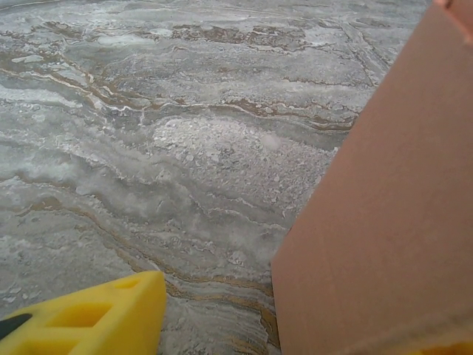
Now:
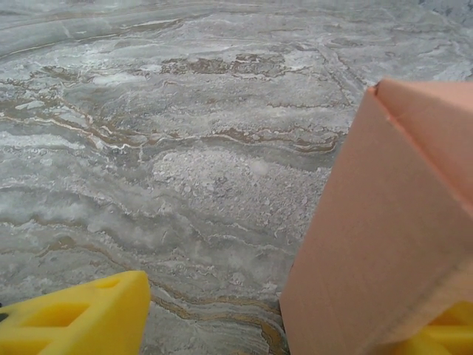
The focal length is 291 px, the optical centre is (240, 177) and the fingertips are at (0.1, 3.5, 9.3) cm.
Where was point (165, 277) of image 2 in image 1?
[156, 250]
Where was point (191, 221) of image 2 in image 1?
[190, 192]
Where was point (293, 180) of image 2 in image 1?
[307, 158]
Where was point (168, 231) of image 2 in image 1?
[165, 200]
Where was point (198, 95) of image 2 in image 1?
[209, 62]
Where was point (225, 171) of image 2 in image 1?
[233, 143]
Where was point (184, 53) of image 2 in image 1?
[198, 20]
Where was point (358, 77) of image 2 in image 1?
[383, 58]
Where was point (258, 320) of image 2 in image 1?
[257, 305]
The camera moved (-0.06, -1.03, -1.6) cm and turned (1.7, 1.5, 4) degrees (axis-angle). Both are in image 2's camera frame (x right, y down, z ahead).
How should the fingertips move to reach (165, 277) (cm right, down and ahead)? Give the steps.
Same point in image 1: (156, 250)
Lens distortion: small
Corrected for the turn = (156, 250) rotated by (-1.7, -1.5, -4) degrees = (153, 266)
Shift in x = 153 − 165 = -12 px
Pixels from centre = 153 − 240 = -87 px
Depth = (focal length × move right − pixels from centre × move ahead) ÷ shift = (291 × (-0.06) − (-87) × (-1.6)) ÷ (-12) = (-17.46 − 139.2) ÷ (-12) = -156.66 ÷ (-12) = 13.1 cm
Right of the camera = (x − centre x) × depth ÷ focal length = (165 − 240) × 13.1 ÷ 291 = -3.4 cm
Down from the camera = (y − centre y) × depth ÷ focal length = (277 − 177) × 13.1 ÷ 291 = 4.5 cm
Offset = (right, down, depth) − fingertips = (-3.4, 4.5, 13.1) − (0.1, 3.5, 9.3) = (-3.5, 1.0, 3.8) cm
Is that point where the fingertips would close? no
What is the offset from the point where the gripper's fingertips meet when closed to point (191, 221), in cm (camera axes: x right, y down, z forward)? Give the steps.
Same point in image 1: (190, 192)
Lens distortion: small
Corrected for the turn = (190, 192) rotated by (-1.7, -1.5, -4) degrees = (183, 205)
Shift in y = 205 − 221 = -16 px
Pixels from centre = 205 − 177 = 28 px
Depth = (focal length × move down − pixels from centre × move ahead) ÷ shift = (291 × (-1.03) − 28 × (-1.6)) ÷ (-16) = (-299.73 − (-44.8)) ÷ (-16) = -254.93 ÷ (-16) = 15.9 cm
Right of the camera = (x − centre x) × depth ÷ focal length = (191 − 240) × 15.9 ÷ 291 = -2.7 cm
Down from the camera = (y − centre y) × depth ÷ focal length = (221 − 177) × 15.9 ÷ 291 = 2.4 cm
Offset = (right, down, depth) − fingertips = (-2.7, 2.4, 15.9) − (0.1, 3.5, 9.3) = (-2.8, -1.1, 6.6) cm
Is that point where the fingertips would close? no
